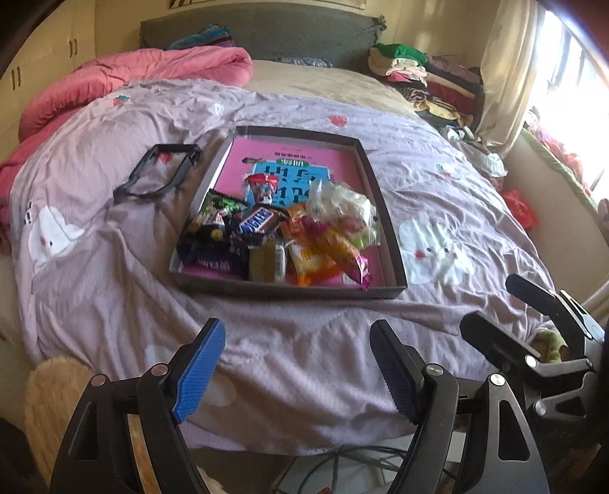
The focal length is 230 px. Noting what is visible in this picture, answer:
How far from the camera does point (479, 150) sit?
1037 millimetres

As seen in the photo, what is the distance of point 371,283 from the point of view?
23.7 cm

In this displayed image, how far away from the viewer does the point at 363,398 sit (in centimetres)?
18.3

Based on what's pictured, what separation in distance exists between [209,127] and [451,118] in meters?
1.768

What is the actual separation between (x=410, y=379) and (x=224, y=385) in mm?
167

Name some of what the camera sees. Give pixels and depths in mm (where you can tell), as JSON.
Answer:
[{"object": "red bag", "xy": [519, 207]}, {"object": "green packet", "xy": [216, 207], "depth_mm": 211}, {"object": "pink duvet", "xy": [152, 75]}, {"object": "shallow dark tray", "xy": [289, 290], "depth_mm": 204}]

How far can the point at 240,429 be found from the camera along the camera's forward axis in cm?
16.6

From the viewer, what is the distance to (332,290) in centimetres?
20.7

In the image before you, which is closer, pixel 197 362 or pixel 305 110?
pixel 197 362

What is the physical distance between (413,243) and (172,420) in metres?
0.311

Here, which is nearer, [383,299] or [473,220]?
[383,299]

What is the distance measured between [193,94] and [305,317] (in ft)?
1.914

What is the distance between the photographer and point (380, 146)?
436 millimetres

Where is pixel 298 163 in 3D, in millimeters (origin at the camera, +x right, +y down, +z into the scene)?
(-2, -154, 350)

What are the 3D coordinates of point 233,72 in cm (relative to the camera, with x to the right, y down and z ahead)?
(-25.6, -72.4, 66.0)

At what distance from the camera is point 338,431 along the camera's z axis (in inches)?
7.41

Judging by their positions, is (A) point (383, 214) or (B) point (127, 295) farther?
(A) point (383, 214)

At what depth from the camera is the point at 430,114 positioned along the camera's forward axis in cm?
126.6
